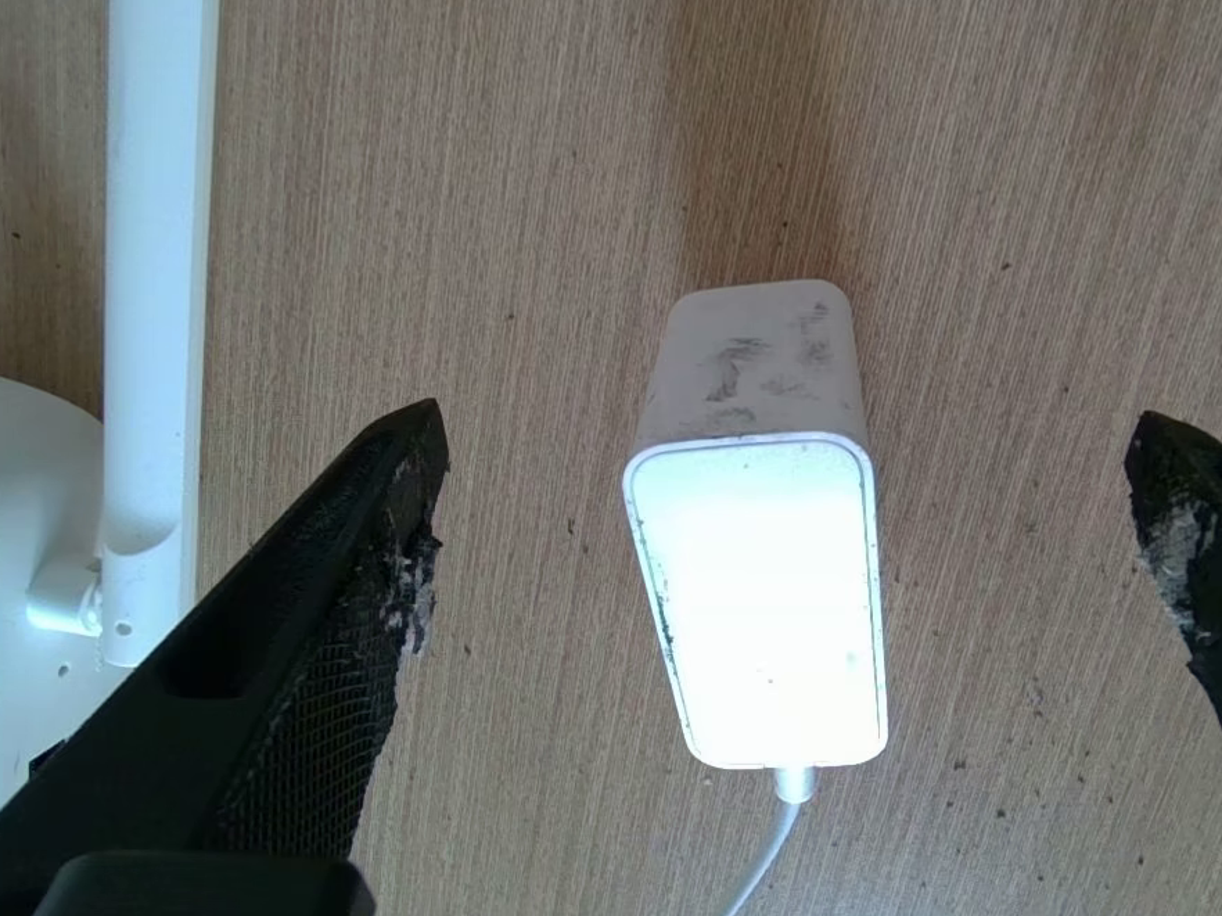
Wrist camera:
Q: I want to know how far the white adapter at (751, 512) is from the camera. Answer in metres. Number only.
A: 0.105
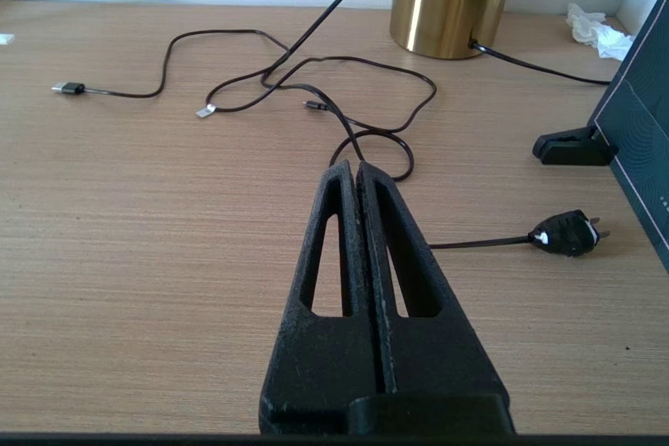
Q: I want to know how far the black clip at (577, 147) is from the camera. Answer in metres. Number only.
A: 0.405
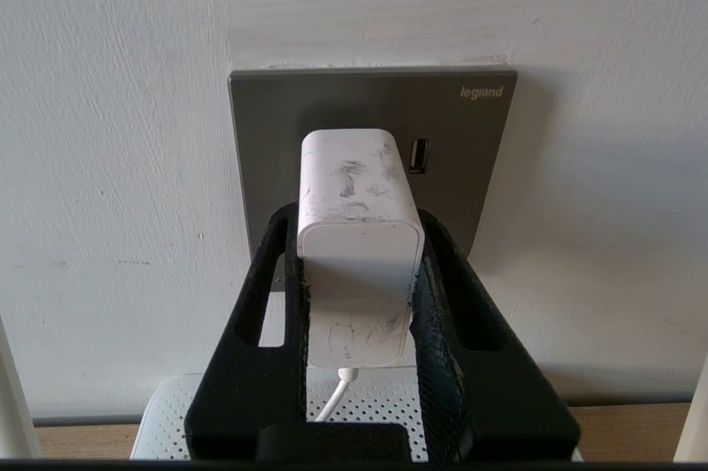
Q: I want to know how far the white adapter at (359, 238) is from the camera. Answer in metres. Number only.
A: 0.105
